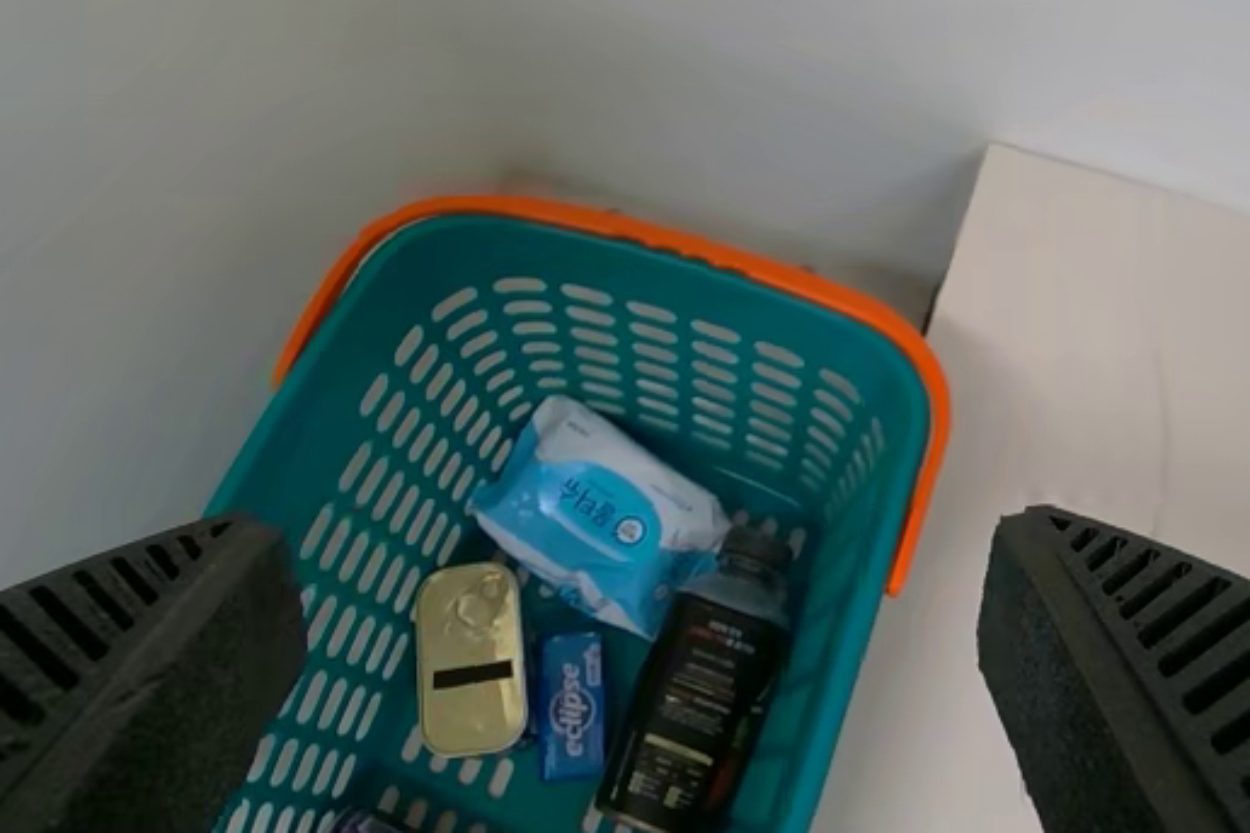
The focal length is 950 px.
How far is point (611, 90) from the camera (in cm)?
58.0
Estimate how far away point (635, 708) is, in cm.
47.6
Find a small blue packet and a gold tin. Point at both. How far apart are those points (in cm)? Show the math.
Small blue packet: at (572, 710), depth ≈ 51.2 cm
Gold tin: at (471, 633), depth ≈ 50.6 cm
Gap in the image plane ≈ 6.9 cm
Depth gap = 51.2 - 50.6 = 0.6 cm
Straight-line distance = sqrt(gap in the image plane^2 + depth gap^2) = sqrt(6.9^2 + 0.6^2) = 6.9 cm
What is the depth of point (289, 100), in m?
0.479
